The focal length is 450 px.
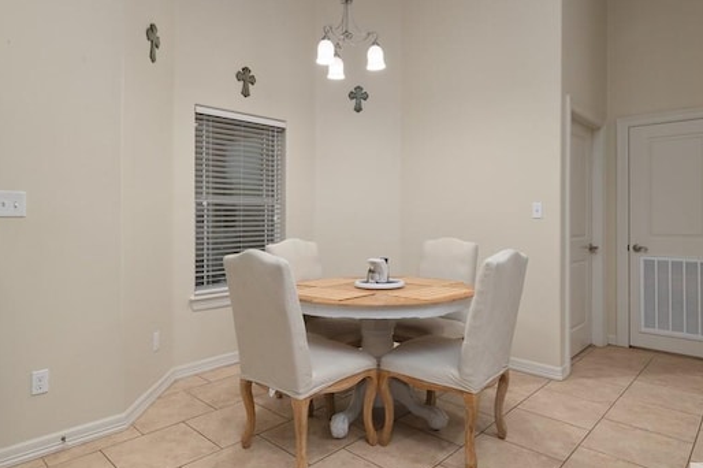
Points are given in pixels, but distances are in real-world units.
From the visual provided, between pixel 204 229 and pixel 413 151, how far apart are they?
195 centimetres

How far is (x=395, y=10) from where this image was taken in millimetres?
4174

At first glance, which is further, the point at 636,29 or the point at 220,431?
the point at 636,29

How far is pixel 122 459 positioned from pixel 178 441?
27 centimetres

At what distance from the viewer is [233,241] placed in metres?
3.71

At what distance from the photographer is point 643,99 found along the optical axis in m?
3.91

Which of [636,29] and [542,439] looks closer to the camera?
[542,439]

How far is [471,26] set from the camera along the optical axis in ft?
12.1

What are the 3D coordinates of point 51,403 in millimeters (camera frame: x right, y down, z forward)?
(-1465, 822, 2246)

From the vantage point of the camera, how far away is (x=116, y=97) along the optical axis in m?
2.44

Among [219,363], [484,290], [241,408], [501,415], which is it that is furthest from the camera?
[219,363]

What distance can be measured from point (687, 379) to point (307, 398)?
2917 millimetres

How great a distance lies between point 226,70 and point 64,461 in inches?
106

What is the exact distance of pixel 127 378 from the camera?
256 cm

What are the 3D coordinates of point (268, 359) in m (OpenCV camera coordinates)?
(-0.37, 0.57, 2.07)

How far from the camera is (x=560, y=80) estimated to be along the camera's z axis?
10.5 ft

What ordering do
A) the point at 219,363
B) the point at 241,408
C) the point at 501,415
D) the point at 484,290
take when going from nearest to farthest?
1. the point at 484,290
2. the point at 501,415
3. the point at 241,408
4. the point at 219,363

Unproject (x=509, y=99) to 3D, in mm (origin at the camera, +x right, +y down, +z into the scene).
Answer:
(1230, -1051, 3478)

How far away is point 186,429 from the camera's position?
250 cm

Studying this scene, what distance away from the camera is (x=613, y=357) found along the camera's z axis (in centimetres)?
379

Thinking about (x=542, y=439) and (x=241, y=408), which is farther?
(x=241, y=408)

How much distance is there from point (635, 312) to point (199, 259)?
3.78 meters

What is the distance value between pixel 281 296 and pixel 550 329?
2.28m
